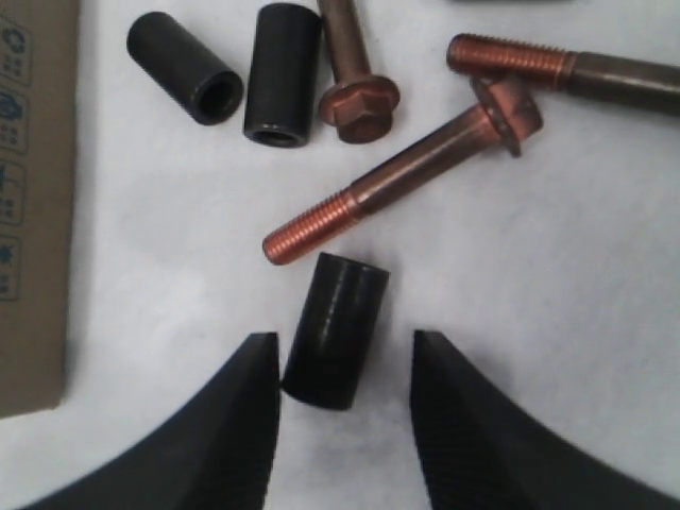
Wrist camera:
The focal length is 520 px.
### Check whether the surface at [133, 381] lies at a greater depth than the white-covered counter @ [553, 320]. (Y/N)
Y.

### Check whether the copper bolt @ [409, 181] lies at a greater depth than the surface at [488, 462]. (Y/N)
Y.

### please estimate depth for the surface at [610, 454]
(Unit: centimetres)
~11.9 centimetres.

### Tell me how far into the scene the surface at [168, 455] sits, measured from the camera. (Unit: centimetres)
~7.1 centimetres.

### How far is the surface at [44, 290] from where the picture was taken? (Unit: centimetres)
~16.3 centimetres.

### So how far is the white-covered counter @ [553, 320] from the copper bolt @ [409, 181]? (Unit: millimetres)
~48 millimetres.

